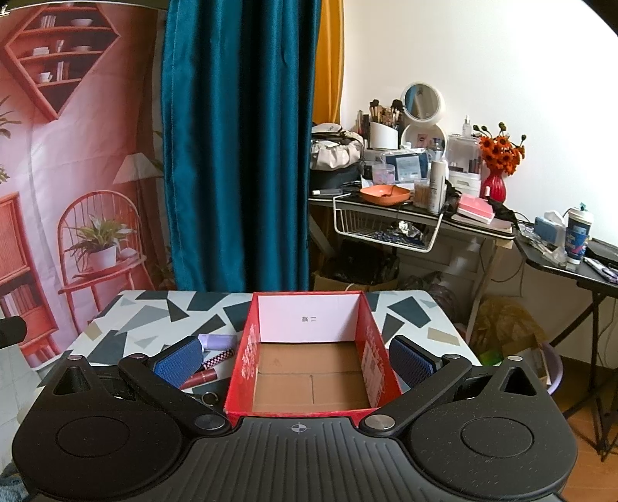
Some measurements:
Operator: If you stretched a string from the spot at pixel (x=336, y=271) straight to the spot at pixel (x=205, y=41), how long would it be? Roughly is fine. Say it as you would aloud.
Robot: one thousand seven millimetres
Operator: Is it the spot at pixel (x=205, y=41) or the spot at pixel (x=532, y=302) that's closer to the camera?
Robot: the spot at pixel (x=205, y=41)
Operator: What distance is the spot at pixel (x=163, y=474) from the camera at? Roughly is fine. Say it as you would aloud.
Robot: thirty-eight millimetres
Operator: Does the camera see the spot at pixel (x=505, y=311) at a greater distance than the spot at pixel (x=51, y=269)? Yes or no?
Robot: yes
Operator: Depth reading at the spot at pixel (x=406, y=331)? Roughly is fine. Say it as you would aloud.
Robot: six hundred seventy-one millimetres
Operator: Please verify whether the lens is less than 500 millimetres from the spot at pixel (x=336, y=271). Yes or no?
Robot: no
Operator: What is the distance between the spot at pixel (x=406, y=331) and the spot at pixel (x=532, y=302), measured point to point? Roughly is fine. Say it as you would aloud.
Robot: nine hundred seventy-two millimetres
